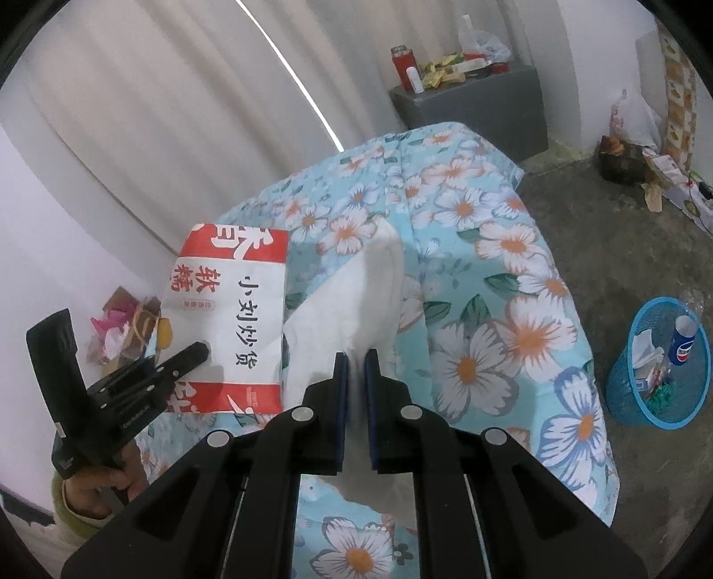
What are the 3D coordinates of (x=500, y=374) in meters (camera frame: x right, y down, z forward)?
(0.097, 0.052, 0.158)

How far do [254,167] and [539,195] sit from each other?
116.3 centimetres

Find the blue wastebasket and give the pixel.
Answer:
(624, 383)

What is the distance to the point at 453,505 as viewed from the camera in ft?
0.142

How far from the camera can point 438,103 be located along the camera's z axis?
0.703 metres

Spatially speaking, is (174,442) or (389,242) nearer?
(389,242)

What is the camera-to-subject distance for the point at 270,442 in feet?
0.213

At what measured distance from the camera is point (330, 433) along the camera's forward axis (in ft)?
0.242

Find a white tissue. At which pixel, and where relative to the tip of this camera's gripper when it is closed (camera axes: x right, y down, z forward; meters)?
(357,307), offset (0.001, -0.030, 0.028)

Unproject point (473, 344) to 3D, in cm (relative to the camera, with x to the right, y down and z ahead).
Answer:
(8.6, 3.4, 18.0)

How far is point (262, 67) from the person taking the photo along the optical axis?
0.721 m

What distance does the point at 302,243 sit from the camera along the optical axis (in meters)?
0.330

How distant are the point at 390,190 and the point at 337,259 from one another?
0.111m

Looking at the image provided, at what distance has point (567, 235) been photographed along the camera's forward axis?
651mm

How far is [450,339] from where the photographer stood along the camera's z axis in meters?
0.191

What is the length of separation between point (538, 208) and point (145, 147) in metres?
1.616

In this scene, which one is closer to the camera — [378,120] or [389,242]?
[389,242]

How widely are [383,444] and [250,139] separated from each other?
1219 millimetres

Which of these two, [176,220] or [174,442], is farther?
[176,220]
